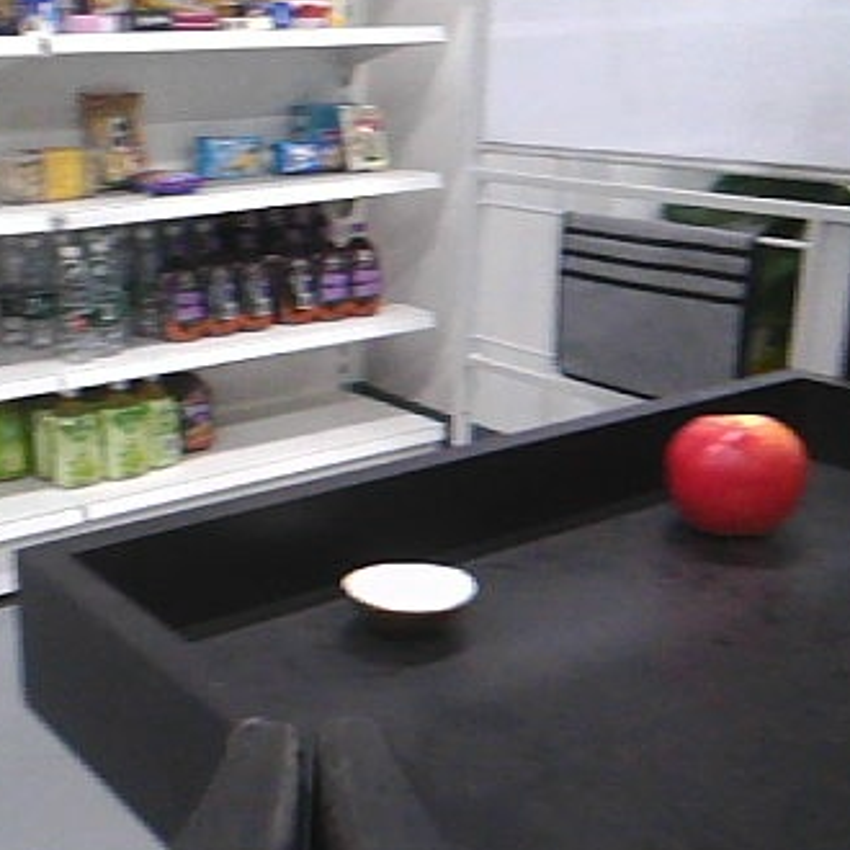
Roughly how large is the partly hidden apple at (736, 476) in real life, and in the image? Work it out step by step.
Physical size ≈ 8.5 cm
Endpoints: (736, 415), (736, 534)
Apparent size = 534 − 415 = 119 px
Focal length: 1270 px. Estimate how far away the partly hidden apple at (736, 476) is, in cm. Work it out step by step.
Distance = focal length × physical size ÷ apparent size = 1270 × 8.5 ÷ 119 = 90.7 cm
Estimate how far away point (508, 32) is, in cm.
232.0
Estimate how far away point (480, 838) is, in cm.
58.8
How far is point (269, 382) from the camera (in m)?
3.186
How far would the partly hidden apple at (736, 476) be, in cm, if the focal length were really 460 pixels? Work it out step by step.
Distance = focal length × physical size ÷ apparent size = 460 × 8.5 ÷ 119 = 32.9 cm
